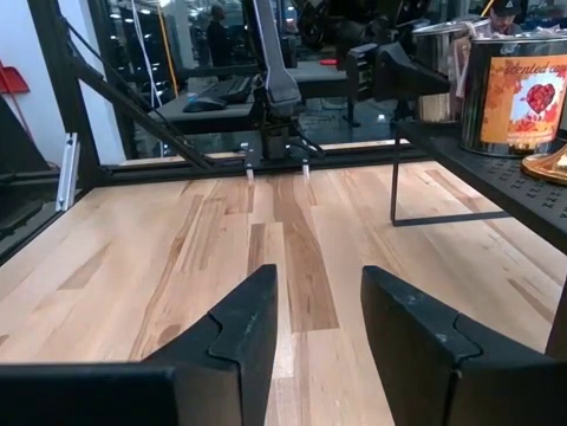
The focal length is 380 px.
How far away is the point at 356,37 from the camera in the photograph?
0.480m

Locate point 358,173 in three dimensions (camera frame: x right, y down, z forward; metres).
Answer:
(0.148, -0.078, 0.759)

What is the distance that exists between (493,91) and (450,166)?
69 mm

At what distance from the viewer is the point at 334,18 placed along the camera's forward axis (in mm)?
500

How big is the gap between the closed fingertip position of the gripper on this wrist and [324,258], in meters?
0.361

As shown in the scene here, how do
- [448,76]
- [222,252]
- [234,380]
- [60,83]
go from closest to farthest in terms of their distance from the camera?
1. [234,380]
2. [448,76]
3. [222,252]
4. [60,83]

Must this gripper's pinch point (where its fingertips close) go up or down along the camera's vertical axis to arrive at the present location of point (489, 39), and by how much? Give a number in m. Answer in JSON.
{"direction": "up", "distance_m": 0.160}

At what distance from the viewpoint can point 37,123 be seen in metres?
3.595

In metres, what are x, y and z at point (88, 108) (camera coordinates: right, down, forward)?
(-0.373, -0.199, 0.728)

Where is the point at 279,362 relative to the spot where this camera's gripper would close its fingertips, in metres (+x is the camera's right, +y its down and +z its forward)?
(-0.014, 0.104, 0.206)

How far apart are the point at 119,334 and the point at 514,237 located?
0.469 metres

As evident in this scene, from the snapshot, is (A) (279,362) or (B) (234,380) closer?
(B) (234,380)

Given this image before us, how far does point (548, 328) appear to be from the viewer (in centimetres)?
32.8

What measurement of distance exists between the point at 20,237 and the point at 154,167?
0.304 meters

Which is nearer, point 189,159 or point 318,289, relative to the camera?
point 318,289

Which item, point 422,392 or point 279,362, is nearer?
point 422,392

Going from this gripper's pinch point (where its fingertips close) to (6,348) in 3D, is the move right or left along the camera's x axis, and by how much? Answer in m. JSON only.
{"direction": "left", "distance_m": 0.268}

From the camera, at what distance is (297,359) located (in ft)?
1.043

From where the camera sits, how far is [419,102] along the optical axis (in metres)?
0.405

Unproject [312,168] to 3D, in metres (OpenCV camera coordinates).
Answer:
(0.060, -0.092, 0.795)

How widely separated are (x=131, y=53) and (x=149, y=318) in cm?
344.5

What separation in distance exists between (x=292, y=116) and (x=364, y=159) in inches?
7.26

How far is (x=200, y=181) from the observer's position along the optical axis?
0.780 metres

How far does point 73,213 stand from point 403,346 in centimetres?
69.9

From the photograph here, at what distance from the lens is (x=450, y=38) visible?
0.367 metres

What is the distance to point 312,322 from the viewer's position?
1.179ft

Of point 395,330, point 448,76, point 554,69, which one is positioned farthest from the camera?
point 448,76
